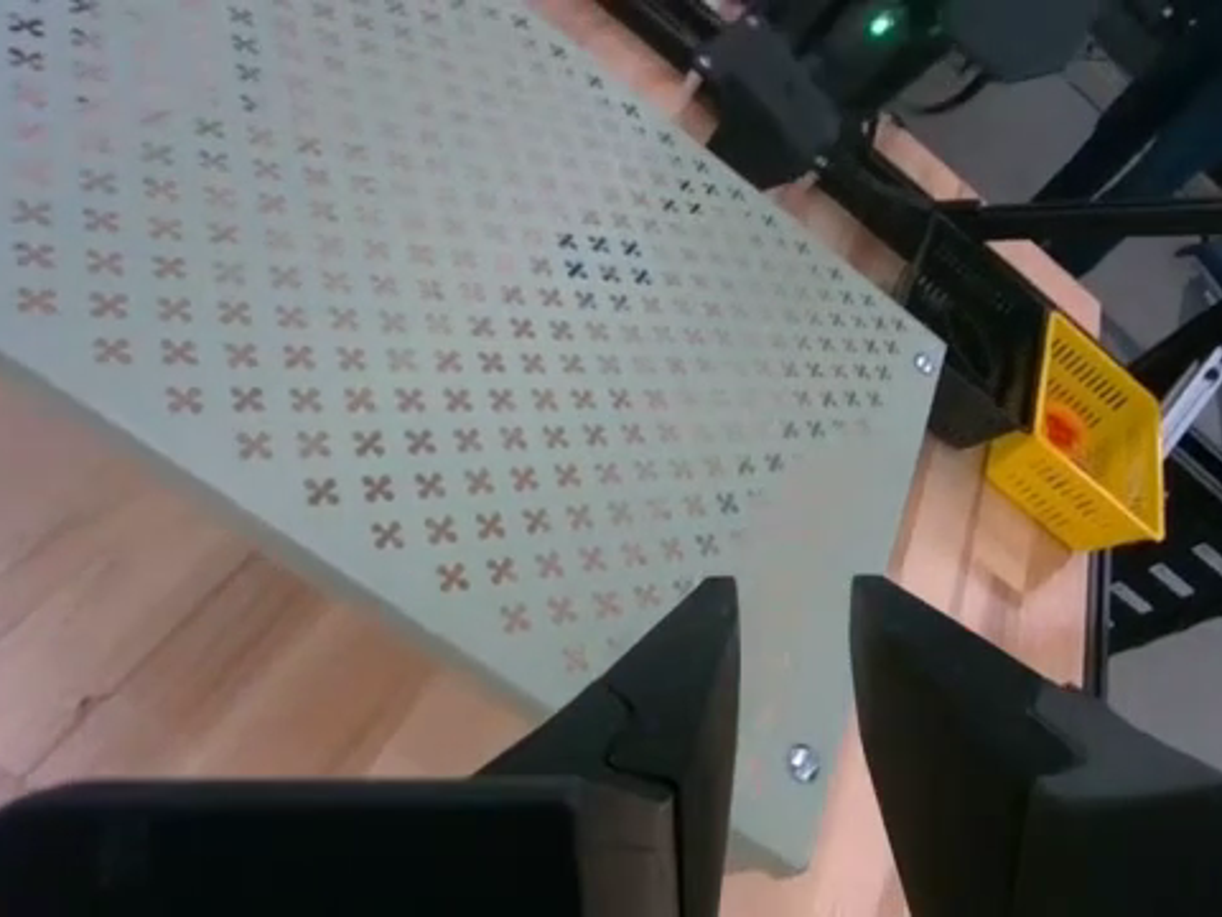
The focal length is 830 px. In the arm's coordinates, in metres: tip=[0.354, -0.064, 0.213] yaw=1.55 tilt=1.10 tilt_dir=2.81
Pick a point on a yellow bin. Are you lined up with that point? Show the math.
Yellow bin: at (1073, 467)
Spot straight below the gripper: (555, 785)
Gap right in the picture ≈ 0.329 m
Gap up in the picture ≈ 0.261 m
Picture right, in the arm's axes = (cos(yaw), sin(yaw)) = (cos(1.55), sin(1.55)) = (0.021, 1.000)
Picture up, in the arm's axes = (-sin(yaw), cos(yaw)) = (-1.000, 0.021)
Move = gap right * picture right + gap up * picture up = 0.329 * (0.021, 1.000) + 0.261 * (-1.000, 0.021) = (-0.254, 0.334) m
Target = tip + move = (0.354, -0.064) + (-0.254, 0.334) = (0.100, 0.270) m
Distance to move = sqrt((-0.254)^2 + 0.334^2) = 0.420 m
Lined up (within 0.02 m)? 0.420 >= 0.02, so no
